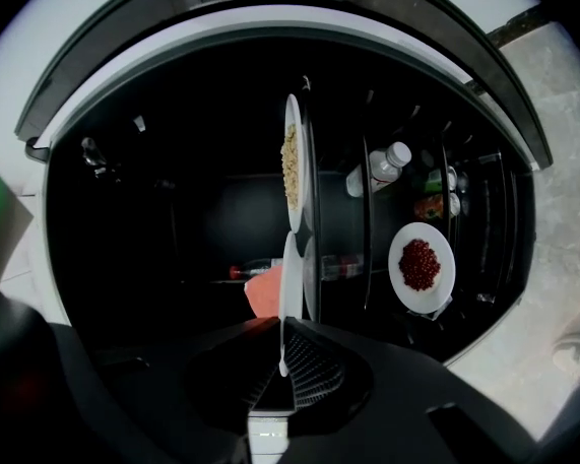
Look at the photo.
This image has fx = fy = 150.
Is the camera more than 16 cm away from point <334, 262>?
yes
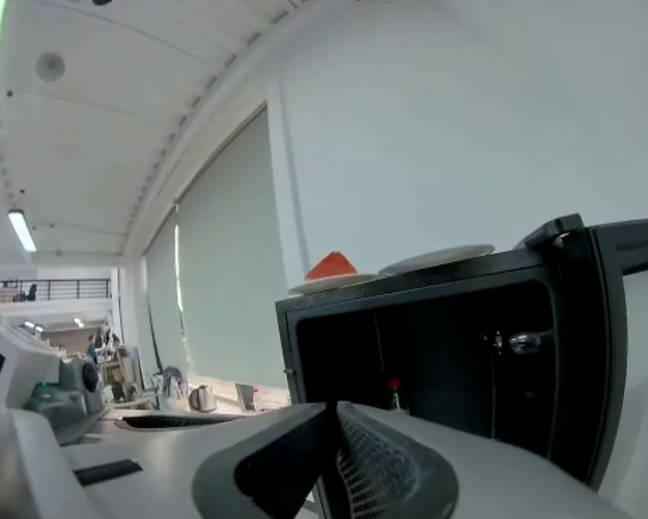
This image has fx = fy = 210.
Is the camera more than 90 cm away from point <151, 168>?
yes
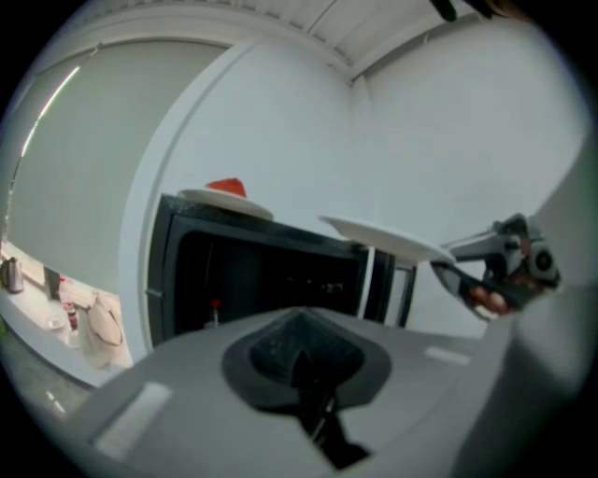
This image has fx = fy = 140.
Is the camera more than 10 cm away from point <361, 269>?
yes
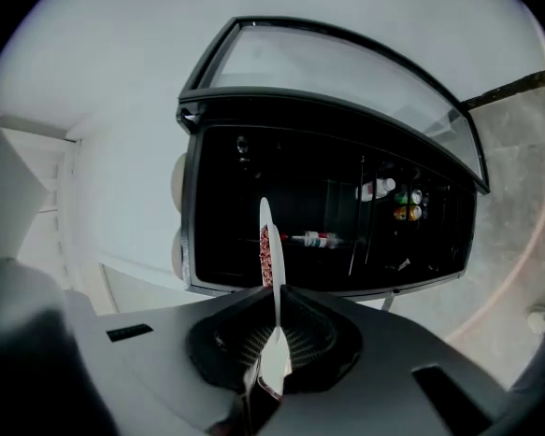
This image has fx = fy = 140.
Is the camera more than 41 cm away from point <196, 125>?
no
